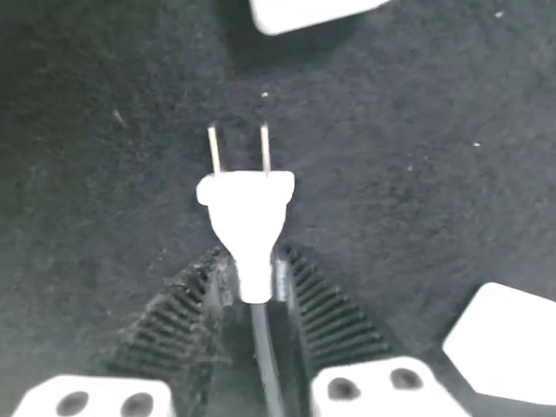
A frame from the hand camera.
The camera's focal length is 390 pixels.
what depth is the point at column 179, row 340 at
Use cm. No need to be exact. Write numbers in words.
nine centimetres
what is distance of the black table located at column 105, row 173 to the camera
Use cm. No need to be exact. Write numbers in words.
eleven centimetres
What's the z-distance of the point at column 203, row 29 from the camera (cm)? No need to be exact. Write numbers in words.
ten centimetres
Based on this photo, what's the distance between the point at column 76, row 324 and the black table located at column 105, row 173 (cm)? No need to be exact. Write numbers in words.
five centimetres
What's the z-distance of the point at column 41, row 274 from the camera (cm)? No need to be exact. Write numbers in words.
twelve centimetres
Which one is farther, camera-wise: the point at column 174, row 89 or the point at column 76, row 324?
the point at column 76, row 324
How far from the point at column 266, row 332 is the point at column 203, row 29 (cm)? No need to be exact. Write numbers in words.
nine centimetres
Give me the depth of the point at column 388, row 275. Use cm. No need to be exact. Write numbers in words.
thirteen centimetres
